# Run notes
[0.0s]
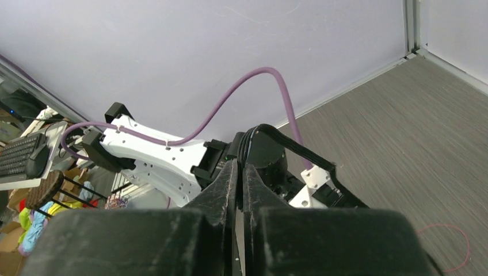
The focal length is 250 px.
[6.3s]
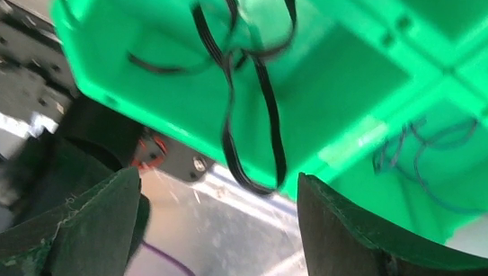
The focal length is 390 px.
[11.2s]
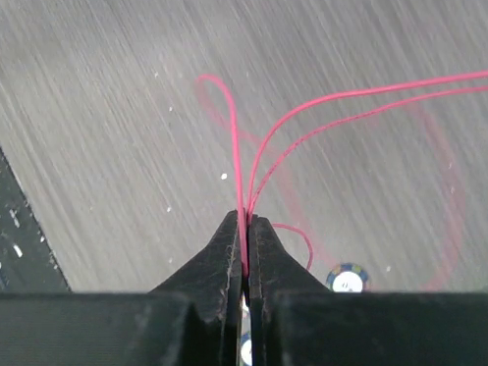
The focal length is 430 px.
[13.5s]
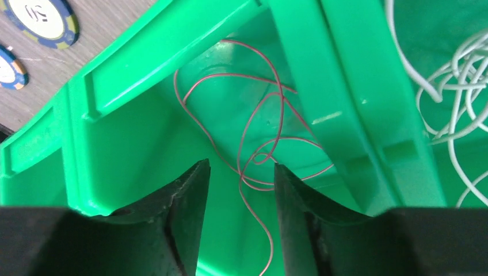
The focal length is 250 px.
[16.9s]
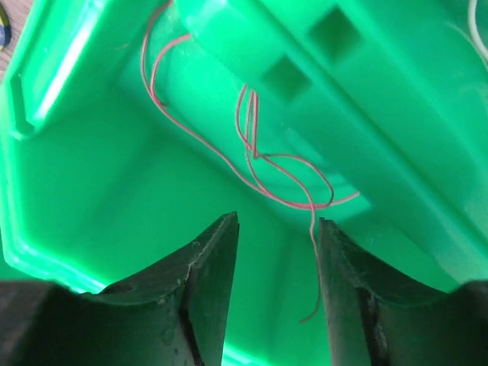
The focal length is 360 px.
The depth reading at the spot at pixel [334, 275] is 10.1 cm.
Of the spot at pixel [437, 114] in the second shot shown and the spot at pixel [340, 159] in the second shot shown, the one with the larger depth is the spot at pixel [437, 114] in the second shot shown.
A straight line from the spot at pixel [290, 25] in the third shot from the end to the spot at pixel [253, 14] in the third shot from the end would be 3.6 cm long.
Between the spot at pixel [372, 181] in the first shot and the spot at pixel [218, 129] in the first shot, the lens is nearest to the spot at pixel [372, 181] in the first shot.
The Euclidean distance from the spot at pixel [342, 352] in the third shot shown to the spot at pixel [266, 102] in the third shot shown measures 36.8 cm.
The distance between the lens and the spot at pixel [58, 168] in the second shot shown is 20.1 cm.
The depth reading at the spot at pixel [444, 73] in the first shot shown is 67.8 cm.
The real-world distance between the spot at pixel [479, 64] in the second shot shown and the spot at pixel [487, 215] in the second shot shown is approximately 18.4 cm.
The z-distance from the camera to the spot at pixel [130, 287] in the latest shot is 7.6 cm.
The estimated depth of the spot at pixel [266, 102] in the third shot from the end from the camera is 38.9 cm.
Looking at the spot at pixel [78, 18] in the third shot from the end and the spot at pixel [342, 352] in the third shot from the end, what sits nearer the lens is the spot at pixel [342, 352] in the third shot from the end.
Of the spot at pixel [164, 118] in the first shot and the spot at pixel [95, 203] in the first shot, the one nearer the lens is the spot at pixel [164, 118] in the first shot.
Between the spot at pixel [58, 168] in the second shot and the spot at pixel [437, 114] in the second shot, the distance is 26.4 cm.
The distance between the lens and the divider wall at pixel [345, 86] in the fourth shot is 5.6 cm.
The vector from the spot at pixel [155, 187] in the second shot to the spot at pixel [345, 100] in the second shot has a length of 22.0 cm.
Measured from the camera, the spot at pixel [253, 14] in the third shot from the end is 38.3 cm away.
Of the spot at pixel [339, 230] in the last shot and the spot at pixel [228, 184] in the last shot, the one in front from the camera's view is the spot at pixel [339, 230] in the last shot.
